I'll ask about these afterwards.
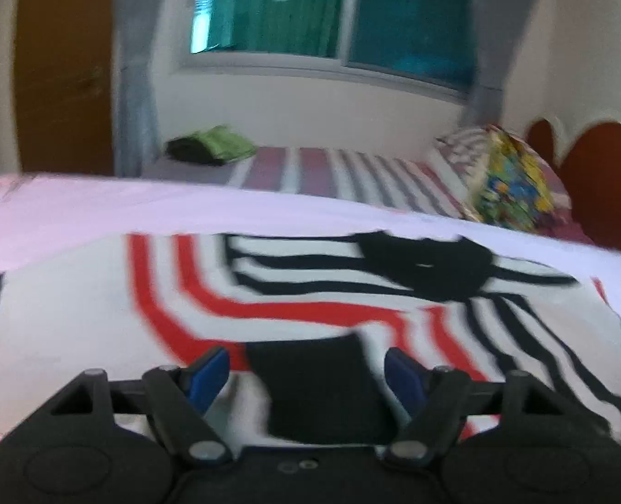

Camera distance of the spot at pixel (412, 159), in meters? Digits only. 1.76
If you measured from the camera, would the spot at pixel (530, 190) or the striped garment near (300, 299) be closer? striped garment near (300, 299)
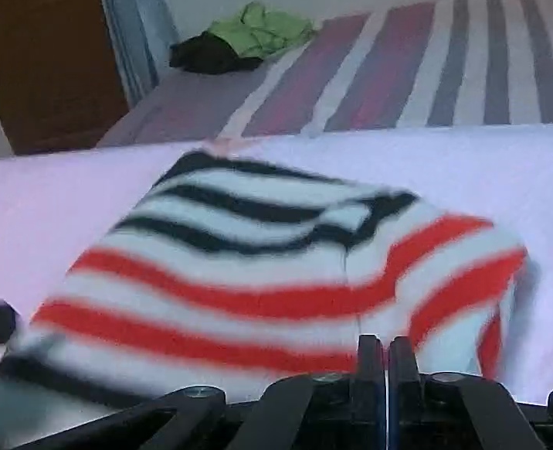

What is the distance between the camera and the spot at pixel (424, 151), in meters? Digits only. 0.38
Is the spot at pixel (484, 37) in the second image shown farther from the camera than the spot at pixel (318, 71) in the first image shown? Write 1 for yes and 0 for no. 0
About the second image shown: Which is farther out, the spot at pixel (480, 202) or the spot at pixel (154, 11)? spot at pixel (154, 11)
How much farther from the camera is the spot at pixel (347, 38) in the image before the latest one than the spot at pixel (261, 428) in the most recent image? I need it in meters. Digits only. 1.43
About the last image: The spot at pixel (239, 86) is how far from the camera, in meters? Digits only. 1.38
